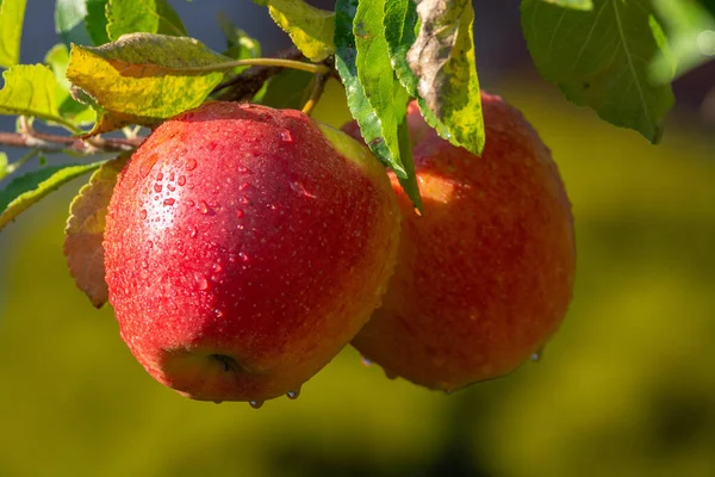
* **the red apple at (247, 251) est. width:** 7 centimeters
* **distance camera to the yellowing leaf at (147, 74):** 38 centimeters
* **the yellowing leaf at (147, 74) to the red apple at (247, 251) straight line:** 6 centimeters
